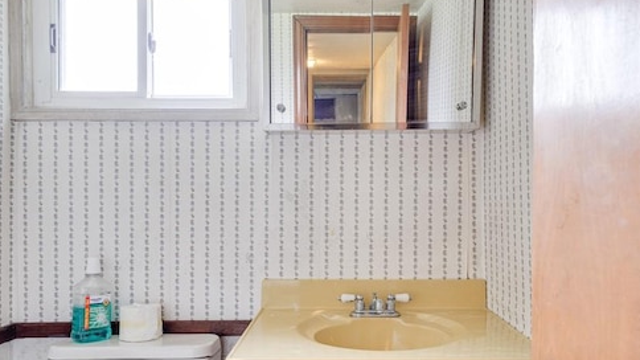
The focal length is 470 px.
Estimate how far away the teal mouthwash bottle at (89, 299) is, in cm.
143.8
